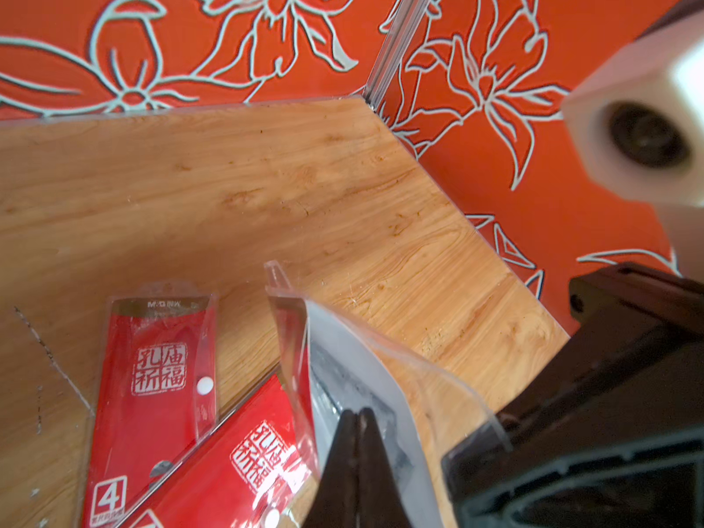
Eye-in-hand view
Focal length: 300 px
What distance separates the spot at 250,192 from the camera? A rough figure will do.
38 cm

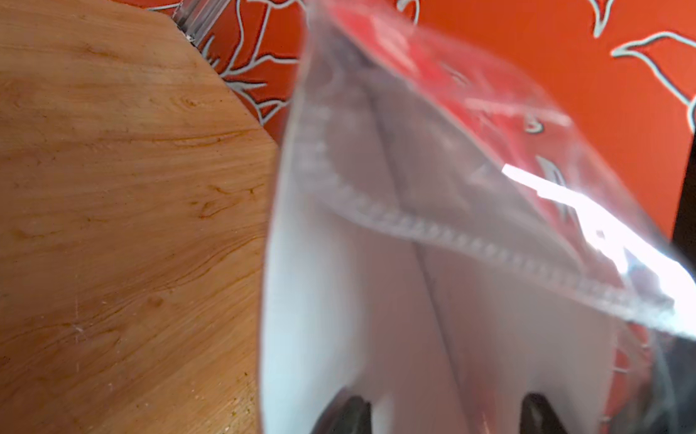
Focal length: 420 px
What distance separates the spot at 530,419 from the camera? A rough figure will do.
8 cm

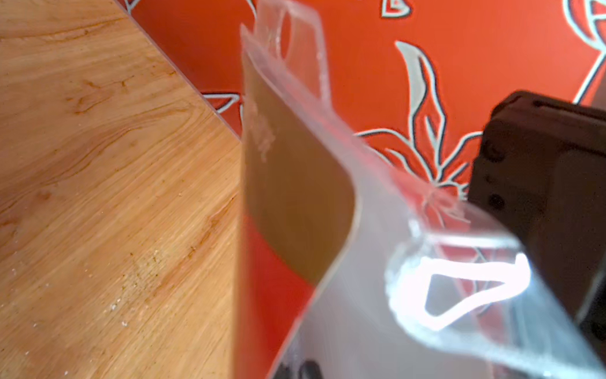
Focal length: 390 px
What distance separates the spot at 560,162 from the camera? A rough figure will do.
11 cm

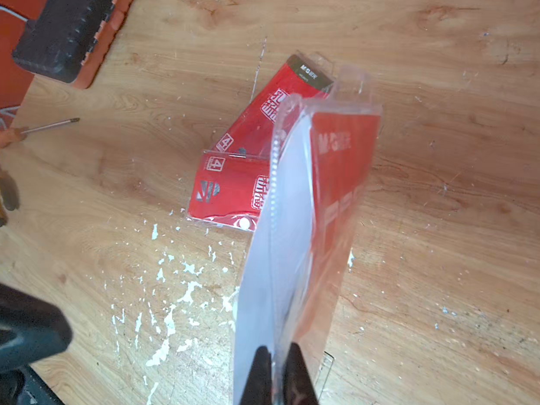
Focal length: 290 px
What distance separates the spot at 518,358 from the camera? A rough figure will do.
22 cm

